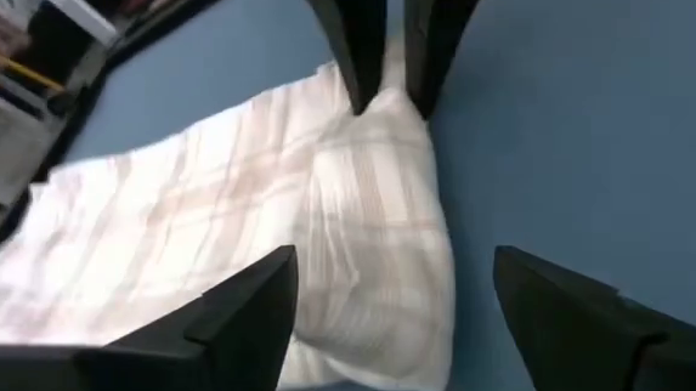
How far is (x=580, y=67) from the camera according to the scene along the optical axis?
0.177m

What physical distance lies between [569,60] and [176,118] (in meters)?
0.342

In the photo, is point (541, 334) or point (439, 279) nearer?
point (541, 334)

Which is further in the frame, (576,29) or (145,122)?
(145,122)

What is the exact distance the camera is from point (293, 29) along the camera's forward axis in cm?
34.9

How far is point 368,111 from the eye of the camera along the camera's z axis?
0.621 ft

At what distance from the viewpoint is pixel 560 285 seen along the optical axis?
7.7cm

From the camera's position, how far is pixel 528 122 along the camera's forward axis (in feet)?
0.576

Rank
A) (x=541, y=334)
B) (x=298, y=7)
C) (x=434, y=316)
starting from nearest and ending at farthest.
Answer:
(x=541, y=334) < (x=434, y=316) < (x=298, y=7)

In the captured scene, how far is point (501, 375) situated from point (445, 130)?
11.8cm

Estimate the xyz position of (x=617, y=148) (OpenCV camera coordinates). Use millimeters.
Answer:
(103, -18, 146)

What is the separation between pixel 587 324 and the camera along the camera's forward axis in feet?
0.221

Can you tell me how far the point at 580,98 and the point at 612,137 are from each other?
27 millimetres

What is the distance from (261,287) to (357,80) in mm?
145

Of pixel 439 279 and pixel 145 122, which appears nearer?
pixel 439 279

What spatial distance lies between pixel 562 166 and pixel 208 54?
39.6 centimetres

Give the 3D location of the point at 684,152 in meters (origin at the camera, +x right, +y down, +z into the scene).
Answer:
(0.117, -0.015, 0.132)

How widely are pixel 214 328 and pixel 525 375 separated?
104 millimetres

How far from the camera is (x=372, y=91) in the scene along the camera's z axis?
20.5 cm

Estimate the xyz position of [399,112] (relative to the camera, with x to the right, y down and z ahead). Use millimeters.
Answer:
(23, -38, 180)

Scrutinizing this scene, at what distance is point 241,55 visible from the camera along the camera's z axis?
38.3 centimetres

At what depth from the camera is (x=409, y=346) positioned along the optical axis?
0.121 m

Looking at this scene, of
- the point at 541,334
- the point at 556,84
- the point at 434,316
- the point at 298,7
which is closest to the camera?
the point at 541,334
